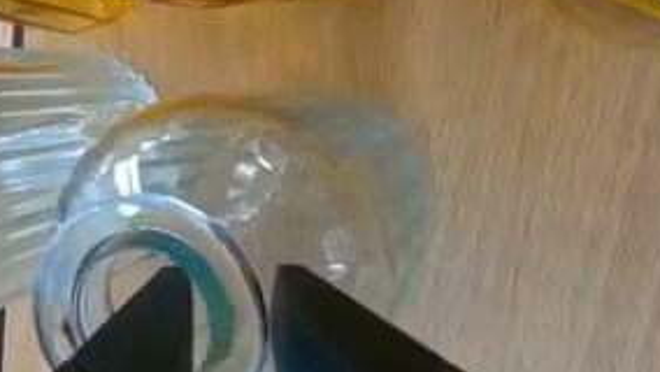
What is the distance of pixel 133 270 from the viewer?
11.0 centimetres

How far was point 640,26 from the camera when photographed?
0.171m

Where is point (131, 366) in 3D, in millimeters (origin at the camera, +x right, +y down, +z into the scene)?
(-19, 17, 70)

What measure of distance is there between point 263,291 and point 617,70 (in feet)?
0.332

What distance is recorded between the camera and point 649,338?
18.0 centimetres

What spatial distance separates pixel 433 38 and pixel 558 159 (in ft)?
0.126

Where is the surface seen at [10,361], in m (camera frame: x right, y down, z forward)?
(-0.101, 0.056, 0.225)

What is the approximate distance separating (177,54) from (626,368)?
12.9 cm

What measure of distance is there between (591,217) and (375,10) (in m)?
0.067

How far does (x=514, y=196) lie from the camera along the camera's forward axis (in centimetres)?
18.2

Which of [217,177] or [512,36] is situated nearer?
[217,177]

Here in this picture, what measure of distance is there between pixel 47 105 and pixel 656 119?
0.127 m

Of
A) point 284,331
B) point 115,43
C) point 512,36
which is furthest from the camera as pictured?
point 115,43

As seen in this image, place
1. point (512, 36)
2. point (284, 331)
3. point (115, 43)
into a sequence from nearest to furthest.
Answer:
1. point (284, 331)
2. point (512, 36)
3. point (115, 43)

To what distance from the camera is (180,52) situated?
0.197 meters

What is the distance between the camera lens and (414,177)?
187mm

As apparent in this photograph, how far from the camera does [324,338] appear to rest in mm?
83

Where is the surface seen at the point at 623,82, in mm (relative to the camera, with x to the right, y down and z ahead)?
(60, -22, 174)

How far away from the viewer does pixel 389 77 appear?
0.607 ft

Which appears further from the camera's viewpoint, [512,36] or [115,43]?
[115,43]

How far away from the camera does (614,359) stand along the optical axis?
0.597 feet

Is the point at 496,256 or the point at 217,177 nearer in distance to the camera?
the point at 217,177
